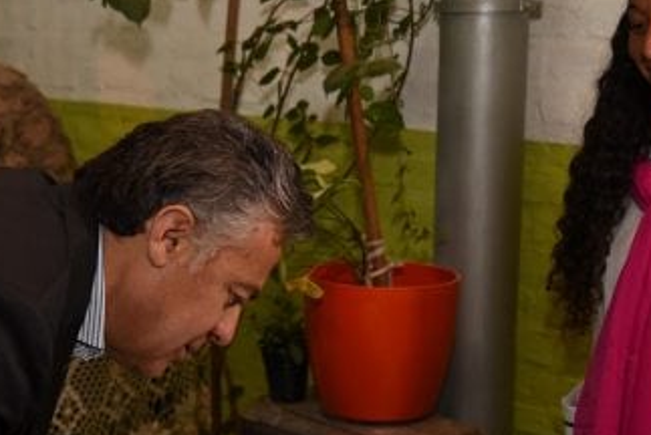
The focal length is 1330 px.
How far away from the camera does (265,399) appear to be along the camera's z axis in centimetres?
263

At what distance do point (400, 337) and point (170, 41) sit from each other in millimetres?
1390

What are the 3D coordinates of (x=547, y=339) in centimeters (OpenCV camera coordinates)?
(43, 24, 260)

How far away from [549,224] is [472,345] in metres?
0.28

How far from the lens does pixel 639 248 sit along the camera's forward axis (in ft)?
6.37

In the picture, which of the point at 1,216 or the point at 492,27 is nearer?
the point at 1,216

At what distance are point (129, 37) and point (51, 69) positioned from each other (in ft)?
1.27

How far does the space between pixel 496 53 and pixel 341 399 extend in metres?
0.68

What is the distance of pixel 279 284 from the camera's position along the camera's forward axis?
3.10 meters

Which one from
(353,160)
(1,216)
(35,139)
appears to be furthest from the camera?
(35,139)

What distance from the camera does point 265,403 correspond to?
8.53 ft

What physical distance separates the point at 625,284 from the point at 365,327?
54cm

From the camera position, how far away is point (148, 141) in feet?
4.46

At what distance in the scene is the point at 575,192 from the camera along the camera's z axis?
81.1 inches

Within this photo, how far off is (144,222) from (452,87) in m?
1.24

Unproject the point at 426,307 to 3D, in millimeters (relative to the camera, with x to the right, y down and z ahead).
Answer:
(177, 159, 2355)

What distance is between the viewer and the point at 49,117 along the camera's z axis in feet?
11.3

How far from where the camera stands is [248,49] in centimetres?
290

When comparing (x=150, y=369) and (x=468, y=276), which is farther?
(x=468, y=276)

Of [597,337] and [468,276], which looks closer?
[597,337]

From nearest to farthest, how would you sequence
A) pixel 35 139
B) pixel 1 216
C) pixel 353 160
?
1. pixel 1 216
2. pixel 353 160
3. pixel 35 139

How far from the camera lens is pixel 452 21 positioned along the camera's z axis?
95.9 inches

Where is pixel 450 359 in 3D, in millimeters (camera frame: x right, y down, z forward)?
(234, 268, 2501)
